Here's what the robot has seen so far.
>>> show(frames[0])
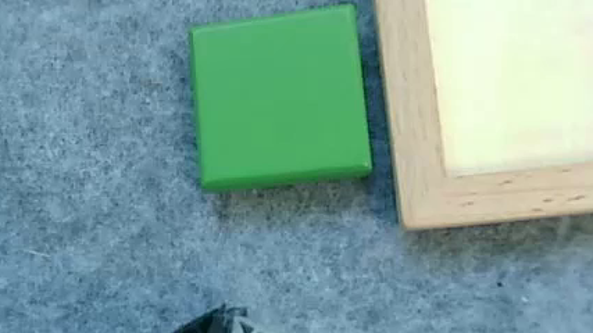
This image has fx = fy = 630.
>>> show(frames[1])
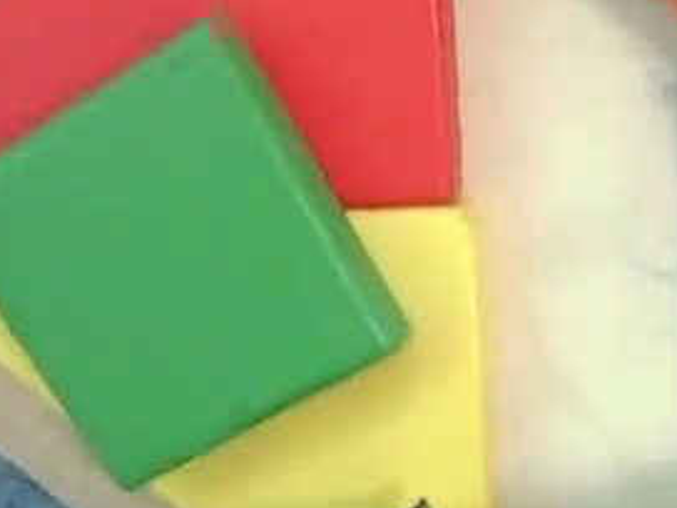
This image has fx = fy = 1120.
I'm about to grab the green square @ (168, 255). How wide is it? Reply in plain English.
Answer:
Close to 1.4 inches.
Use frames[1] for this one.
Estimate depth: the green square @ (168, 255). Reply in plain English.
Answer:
Its depth is about 4.3 inches.
